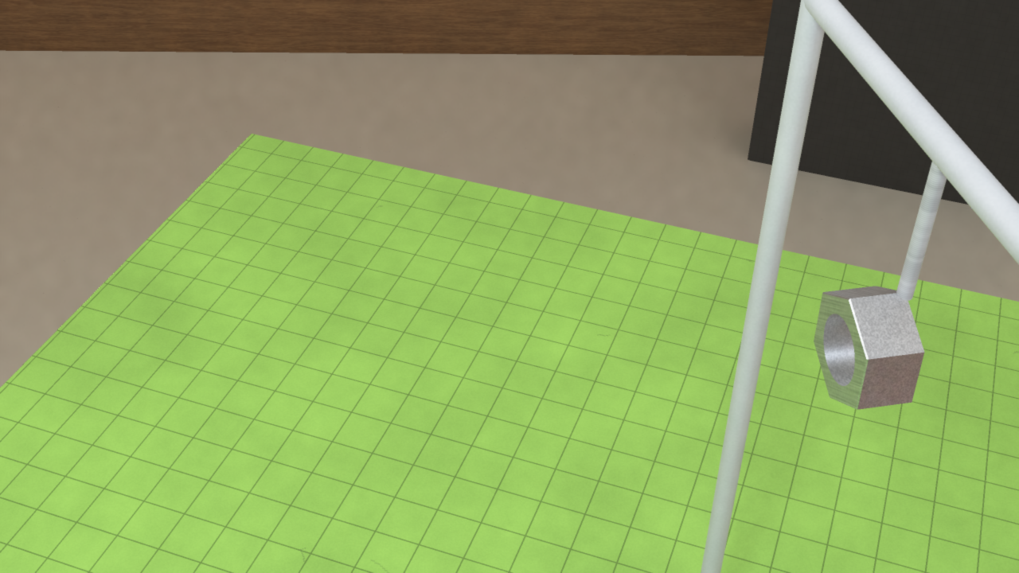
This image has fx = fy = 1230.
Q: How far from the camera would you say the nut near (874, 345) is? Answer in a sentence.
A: It's roughly 10.7 in from the lens.
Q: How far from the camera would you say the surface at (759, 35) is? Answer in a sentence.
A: It's roughly 96.0 in from the lens.
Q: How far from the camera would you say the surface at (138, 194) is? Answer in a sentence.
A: It's roughly 81.6 in from the lens.
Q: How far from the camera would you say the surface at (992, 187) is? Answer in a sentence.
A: It's roughly 9.4 in from the lens.
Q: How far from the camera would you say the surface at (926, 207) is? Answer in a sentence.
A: It's roughly 10.3 in from the lens.
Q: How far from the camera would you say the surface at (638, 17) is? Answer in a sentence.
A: It's roughly 94.9 in from the lens.
